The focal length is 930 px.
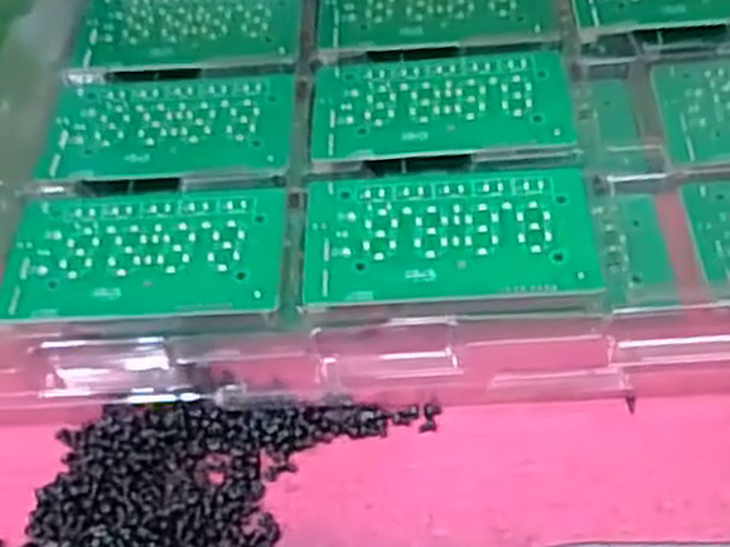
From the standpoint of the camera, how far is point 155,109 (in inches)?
15.91

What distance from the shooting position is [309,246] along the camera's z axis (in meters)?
0.349

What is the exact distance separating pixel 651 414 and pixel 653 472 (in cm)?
2.1

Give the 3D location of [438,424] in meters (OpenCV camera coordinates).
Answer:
(0.026, 0.053, 0.329)

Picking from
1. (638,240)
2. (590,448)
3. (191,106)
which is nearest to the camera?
(590,448)

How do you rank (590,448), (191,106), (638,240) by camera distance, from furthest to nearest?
(191,106)
(638,240)
(590,448)

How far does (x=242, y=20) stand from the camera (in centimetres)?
43.7

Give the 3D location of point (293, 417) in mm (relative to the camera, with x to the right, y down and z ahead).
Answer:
(-26, 52, 335)

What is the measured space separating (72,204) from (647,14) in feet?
0.854

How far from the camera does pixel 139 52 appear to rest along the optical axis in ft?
1.402

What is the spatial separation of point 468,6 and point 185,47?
13.2 cm

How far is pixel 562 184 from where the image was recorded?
0.354m

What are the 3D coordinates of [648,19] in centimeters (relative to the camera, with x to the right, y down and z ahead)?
(12.5, -11.2, 40.5)

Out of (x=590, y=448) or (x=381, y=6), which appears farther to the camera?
(x=381, y=6)

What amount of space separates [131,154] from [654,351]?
222 mm

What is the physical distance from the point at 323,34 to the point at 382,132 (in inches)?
2.80

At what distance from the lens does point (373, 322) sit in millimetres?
339

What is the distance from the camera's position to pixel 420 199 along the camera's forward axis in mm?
357

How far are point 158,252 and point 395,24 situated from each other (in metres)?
0.156

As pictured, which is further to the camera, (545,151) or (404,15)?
(404,15)

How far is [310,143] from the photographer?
382 mm

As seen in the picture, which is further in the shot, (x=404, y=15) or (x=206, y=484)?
(x=404, y=15)

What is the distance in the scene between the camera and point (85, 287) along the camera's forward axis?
0.348 metres
